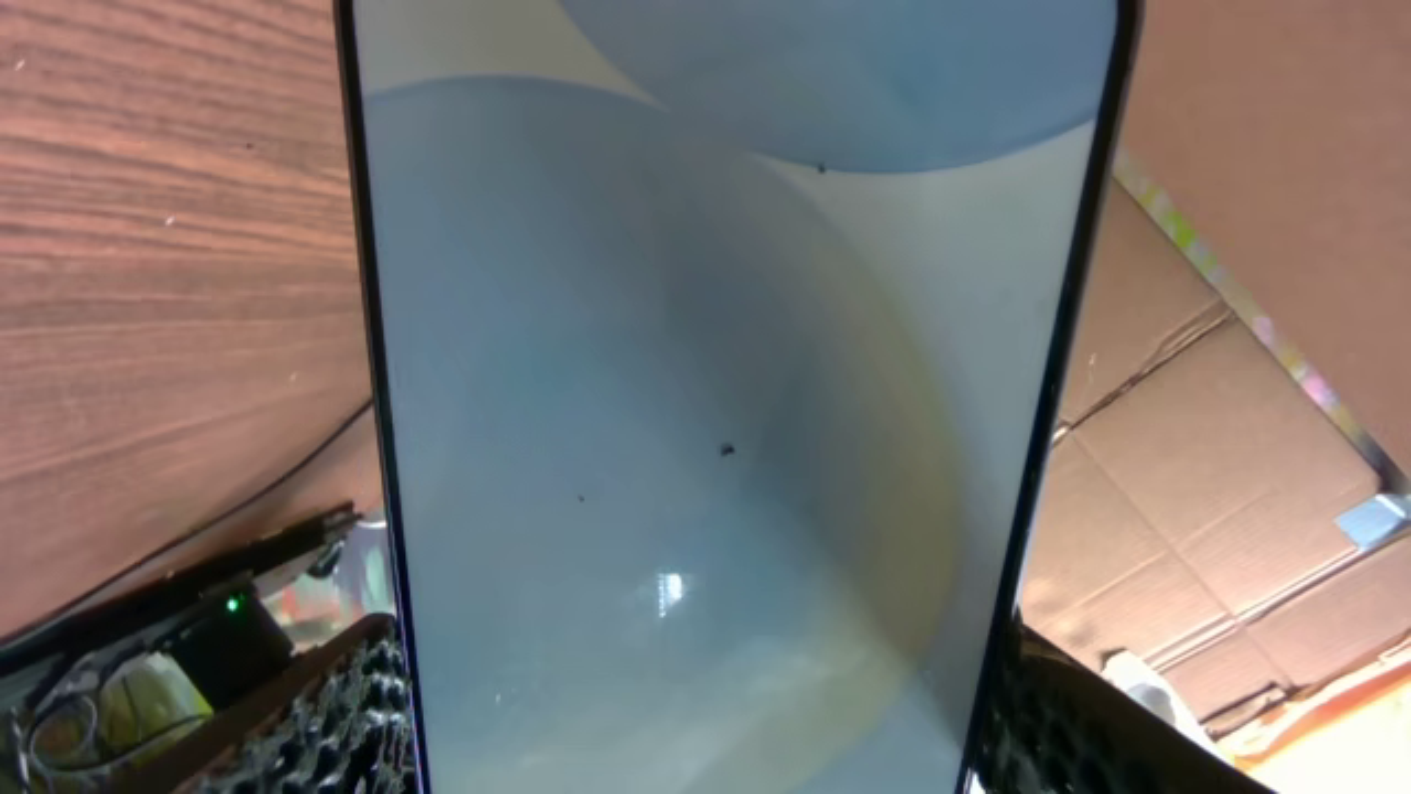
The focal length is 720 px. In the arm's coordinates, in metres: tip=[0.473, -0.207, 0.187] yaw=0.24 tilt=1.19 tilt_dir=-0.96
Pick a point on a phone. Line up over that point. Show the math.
Phone: pixel (728, 208)
Going straight down, the gripper lands at: (700, 651)
Offset right in the picture ≈ 0.036 m
Offset up in the picture ≈ 0.027 m
Picture right, in the arm's axes = (cos(yaw), sin(yaw)) = (cos(0.24), sin(0.24)) = (0.971, 0.238)
Picture up, in the arm's axes = (-sin(yaw), cos(yaw)) = (-0.238, 0.971)
Move = offset right × picture right + offset up × picture up = 0.036 × (0.971, 0.238) + 0.027 × (-0.238, 0.971) = (0.029, 0.035) m
Goal = tip + move = (0.473, -0.207) + (0.029, 0.035) = (0.502, -0.172) m
Length of the move = √(0.029² + 0.035²) = 0.045 m
Already lined up (within 0.02 m)? 0.045 ≥ 0.02, so no
